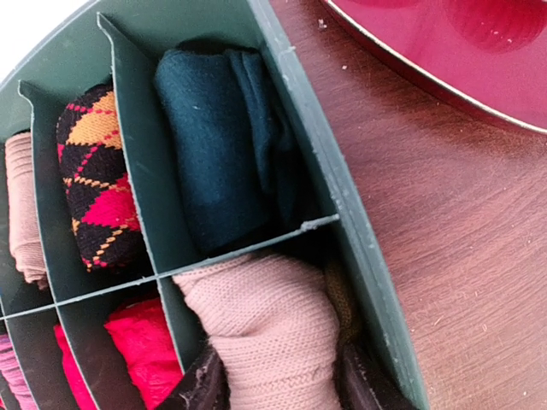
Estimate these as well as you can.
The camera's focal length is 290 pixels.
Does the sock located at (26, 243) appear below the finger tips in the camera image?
no
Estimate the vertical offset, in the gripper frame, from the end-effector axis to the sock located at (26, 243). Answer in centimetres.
2.5 cm up
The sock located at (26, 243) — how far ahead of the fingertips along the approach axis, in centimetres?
~2.8 cm
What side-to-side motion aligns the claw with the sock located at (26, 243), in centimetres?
13.0 cm to the left
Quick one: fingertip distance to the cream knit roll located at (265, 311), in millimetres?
~31 mm
